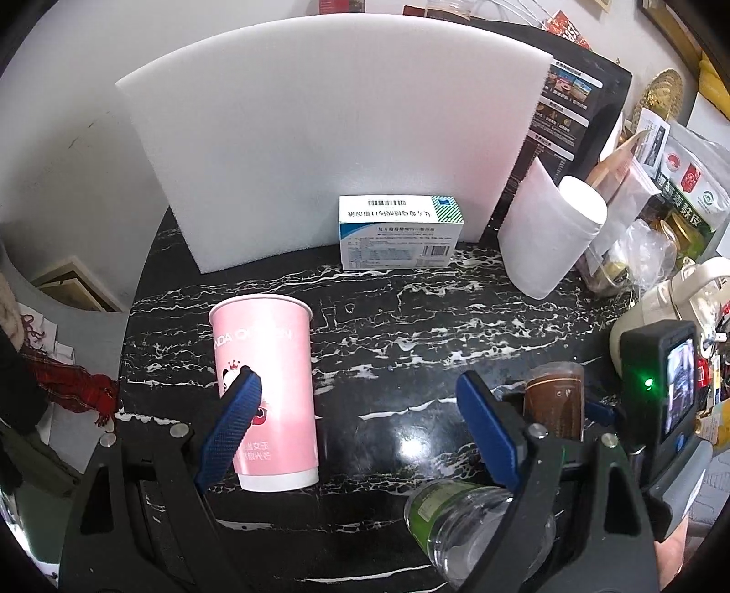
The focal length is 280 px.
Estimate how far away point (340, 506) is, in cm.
18.5
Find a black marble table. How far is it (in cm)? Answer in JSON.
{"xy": [401, 338], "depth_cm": 27.2}
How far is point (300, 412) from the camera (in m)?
0.180
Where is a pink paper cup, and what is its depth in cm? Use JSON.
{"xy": [269, 388], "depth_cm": 17.2}
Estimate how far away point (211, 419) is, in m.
0.078
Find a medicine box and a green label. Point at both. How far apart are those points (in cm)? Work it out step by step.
Medicine box: pixel (398, 233), depth ≈ 26.8 cm
Green label: pixel (433, 507), depth ≈ 13.4 cm
Difference in the image plane ≈ 19.3 cm
Depth difference = 26.8 - 13.4 = 13.4 cm
Straight-line distance = sqrt(difference in the image plane^2 + depth difference^2) = sqrt(19.3^2 + 13.4^2) = 23.5 cm
